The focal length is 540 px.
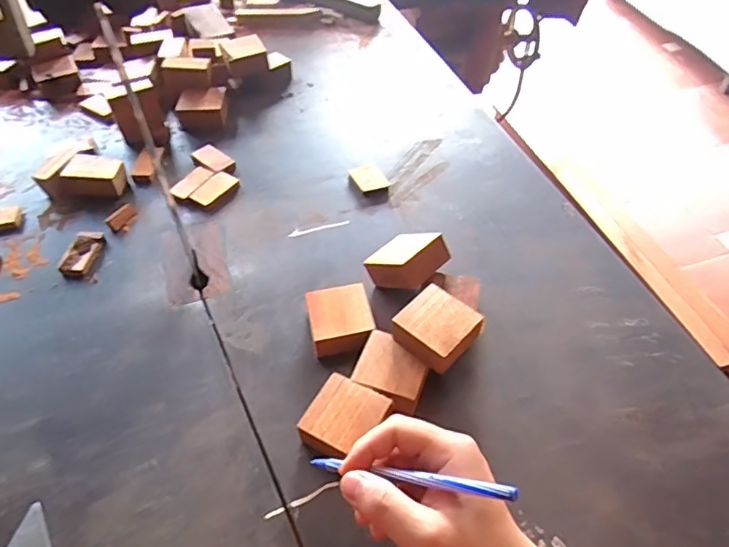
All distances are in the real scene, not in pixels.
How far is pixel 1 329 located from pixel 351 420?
0.351 meters

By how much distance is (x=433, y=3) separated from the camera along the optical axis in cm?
132.7

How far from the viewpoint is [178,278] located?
55.5cm

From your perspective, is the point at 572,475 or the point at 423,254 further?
the point at 423,254

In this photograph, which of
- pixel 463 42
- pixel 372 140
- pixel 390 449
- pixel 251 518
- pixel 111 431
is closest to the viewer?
pixel 390 449

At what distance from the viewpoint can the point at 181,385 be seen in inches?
18.66

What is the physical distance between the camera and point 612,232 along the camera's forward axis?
1596 mm

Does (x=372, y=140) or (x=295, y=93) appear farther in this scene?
(x=295, y=93)

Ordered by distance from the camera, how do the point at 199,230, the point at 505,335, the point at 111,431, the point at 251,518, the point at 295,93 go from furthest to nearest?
1. the point at 295,93
2. the point at 199,230
3. the point at 505,335
4. the point at 111,431
5. the point at 251,518

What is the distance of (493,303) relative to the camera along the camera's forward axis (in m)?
0.523

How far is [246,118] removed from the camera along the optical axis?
755 millimetres

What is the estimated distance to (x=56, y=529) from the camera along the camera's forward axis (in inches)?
15.59

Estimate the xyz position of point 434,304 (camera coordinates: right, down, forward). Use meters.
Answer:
(0.059, 0.026, 0.456)

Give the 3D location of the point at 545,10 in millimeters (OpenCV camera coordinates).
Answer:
(488, -709, 1466)

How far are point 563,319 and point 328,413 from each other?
24.6 centimetres

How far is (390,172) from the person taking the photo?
66.0cm

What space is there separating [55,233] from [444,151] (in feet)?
1.535

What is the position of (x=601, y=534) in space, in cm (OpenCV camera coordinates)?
(16.9, 18.7, 38.8)

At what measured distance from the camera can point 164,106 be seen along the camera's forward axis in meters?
0.741

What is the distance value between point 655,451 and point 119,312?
48.7 cm

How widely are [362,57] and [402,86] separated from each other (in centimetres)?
10.2

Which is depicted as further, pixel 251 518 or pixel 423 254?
pixel 423 254

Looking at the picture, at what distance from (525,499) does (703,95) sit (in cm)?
253.2
